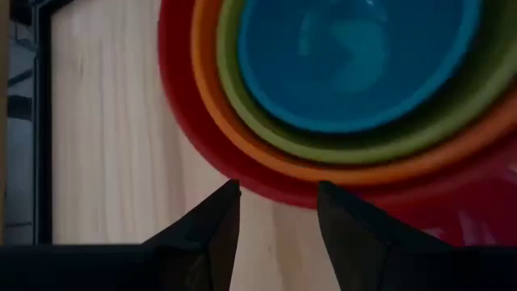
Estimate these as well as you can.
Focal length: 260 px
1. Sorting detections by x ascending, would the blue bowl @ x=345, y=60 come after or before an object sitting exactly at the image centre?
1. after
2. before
1. after
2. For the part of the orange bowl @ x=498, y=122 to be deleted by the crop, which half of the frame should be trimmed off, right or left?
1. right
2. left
1. right
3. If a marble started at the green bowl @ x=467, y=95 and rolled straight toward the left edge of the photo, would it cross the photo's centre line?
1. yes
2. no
1. yes
